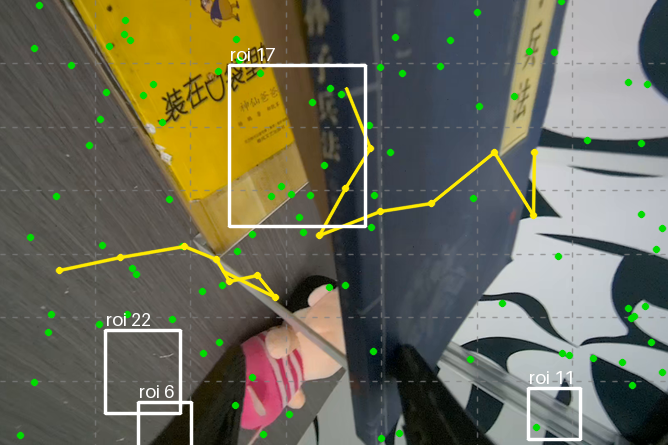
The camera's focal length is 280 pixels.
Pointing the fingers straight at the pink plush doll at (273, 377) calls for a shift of 1.9 inches left and 7.9 inches down.
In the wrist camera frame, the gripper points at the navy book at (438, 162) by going up.
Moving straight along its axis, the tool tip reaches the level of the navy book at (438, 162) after 0.5 inches.
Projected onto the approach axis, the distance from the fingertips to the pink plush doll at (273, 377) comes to 4.7 inches.
